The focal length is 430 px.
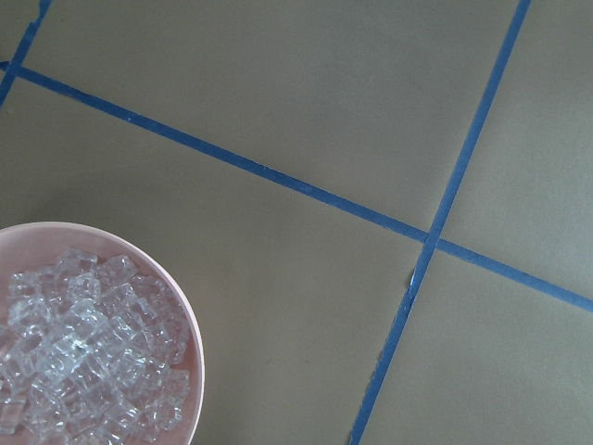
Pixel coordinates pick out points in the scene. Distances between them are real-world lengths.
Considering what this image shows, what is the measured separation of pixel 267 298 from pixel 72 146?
0.713ft

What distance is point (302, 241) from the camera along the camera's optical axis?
0.377m

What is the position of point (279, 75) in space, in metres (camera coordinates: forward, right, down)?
(0.387, -0.017, -0.131)

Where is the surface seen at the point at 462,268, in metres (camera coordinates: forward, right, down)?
(0.379, 0.146, 0.042)

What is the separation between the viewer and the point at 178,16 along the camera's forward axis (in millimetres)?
388

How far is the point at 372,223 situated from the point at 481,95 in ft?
0.506

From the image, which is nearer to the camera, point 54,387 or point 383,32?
point 54,387

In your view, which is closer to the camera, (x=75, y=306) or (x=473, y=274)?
(x=75, y=306)

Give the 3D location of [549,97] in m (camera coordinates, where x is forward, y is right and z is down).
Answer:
(0.392, 0.232, -0.113)

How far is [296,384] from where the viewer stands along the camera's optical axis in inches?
14.52

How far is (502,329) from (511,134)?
0.175 meters

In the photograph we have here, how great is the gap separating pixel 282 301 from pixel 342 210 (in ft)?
0.314

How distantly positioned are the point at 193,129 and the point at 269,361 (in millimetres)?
214

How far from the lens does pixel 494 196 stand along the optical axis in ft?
1.262

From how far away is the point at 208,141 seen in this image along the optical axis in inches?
15.00

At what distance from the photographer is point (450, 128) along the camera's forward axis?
38.8 centimetres

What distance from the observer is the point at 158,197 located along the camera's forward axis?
0.376 m

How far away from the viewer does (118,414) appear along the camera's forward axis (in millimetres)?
324

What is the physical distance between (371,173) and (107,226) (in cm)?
23.6

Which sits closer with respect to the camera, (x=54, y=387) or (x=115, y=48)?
(x=54, y=387)

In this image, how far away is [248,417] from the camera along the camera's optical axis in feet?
1.200
